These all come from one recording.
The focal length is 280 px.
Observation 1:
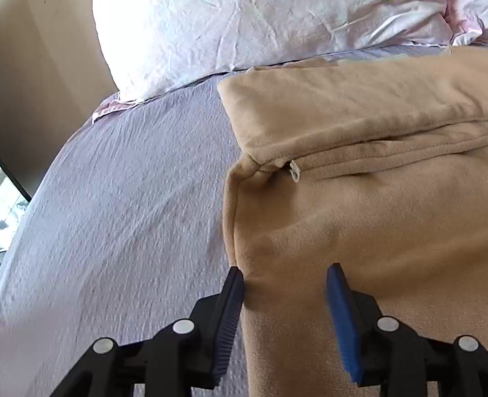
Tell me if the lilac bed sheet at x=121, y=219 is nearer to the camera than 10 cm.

No.

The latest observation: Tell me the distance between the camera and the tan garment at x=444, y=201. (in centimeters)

12.6

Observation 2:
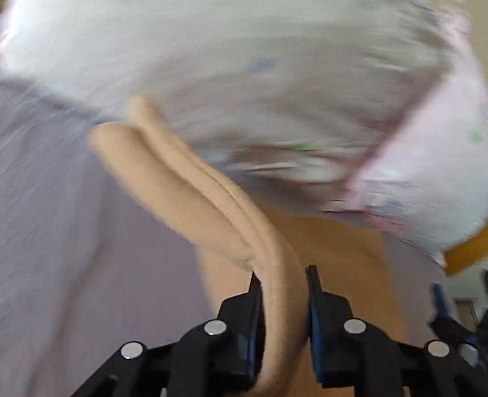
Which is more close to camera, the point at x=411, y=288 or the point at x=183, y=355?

point at x=183, y=355

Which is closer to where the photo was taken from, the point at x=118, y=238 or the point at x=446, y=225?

point at x=118, y=238

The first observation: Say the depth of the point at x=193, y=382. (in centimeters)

6.6

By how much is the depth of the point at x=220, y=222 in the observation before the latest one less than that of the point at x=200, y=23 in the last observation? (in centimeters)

3.1

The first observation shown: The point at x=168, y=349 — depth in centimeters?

6.9

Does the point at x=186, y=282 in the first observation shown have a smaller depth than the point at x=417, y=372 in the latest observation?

No.

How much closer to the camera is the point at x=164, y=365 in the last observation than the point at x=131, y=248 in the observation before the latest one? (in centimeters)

11.2

